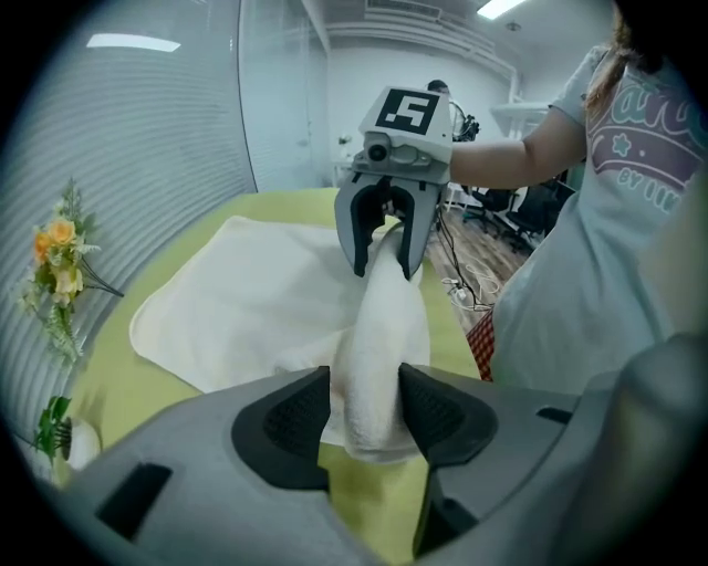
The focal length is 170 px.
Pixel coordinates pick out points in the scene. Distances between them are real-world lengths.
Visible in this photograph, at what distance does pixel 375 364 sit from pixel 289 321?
10.6 centimetres

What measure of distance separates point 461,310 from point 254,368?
1346 mm

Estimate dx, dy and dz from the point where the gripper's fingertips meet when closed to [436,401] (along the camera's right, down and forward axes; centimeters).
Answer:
(2.5, -0.2, -5.0)

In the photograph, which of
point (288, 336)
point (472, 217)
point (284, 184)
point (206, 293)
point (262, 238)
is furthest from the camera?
point (472, 217)

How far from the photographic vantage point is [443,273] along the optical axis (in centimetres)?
141.8

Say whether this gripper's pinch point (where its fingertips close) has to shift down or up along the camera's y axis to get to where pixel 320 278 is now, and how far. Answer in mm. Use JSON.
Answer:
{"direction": "up", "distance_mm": 59}

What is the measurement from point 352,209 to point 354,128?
2.762 meters

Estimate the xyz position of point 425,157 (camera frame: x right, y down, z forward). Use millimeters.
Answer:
(64, -122, 133)

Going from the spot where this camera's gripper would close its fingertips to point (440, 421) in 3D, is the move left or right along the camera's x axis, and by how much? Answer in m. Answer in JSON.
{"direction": "right", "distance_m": 0.027}

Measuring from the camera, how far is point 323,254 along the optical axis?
23.4 cm

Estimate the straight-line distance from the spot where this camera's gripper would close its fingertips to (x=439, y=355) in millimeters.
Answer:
77

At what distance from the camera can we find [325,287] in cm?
19.5

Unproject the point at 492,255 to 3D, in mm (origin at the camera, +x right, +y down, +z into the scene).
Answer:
(1633, -330, 1720)

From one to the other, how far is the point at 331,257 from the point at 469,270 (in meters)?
1.689

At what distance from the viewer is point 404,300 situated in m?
0.122

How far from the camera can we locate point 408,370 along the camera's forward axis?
86mm

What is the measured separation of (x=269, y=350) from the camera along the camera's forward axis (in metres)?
0.138

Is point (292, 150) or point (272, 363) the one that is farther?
point (292, 150)

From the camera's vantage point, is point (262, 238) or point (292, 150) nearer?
point (262, 238)

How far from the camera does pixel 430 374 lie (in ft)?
0.246

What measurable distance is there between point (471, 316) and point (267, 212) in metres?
1.370

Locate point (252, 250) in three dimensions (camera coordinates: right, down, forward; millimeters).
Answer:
(-170, -52, 237)

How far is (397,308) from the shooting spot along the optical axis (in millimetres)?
115

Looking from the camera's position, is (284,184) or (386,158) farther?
(284,184)

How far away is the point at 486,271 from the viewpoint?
1.493 m

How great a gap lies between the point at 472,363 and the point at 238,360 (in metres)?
0.223

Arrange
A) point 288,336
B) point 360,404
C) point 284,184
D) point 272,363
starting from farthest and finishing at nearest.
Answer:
point 284,184, point 288,336, point 272,363, point 360,404
